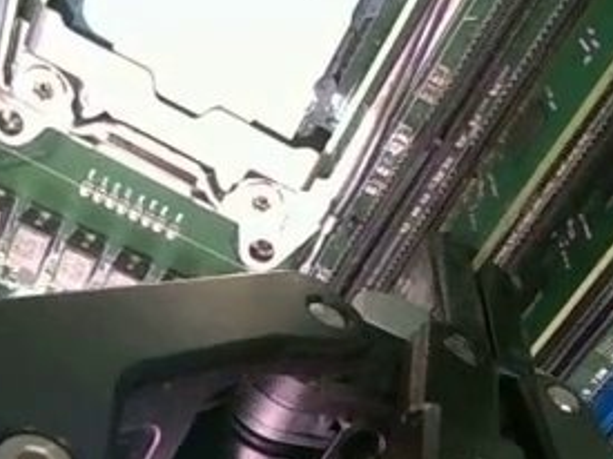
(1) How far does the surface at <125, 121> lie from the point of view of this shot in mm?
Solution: around 178 millimetres
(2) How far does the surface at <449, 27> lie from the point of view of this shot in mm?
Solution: around 166 millimetres
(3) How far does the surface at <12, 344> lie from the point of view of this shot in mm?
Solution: around 84 millimetres
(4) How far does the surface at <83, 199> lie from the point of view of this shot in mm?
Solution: around 191 millimetres
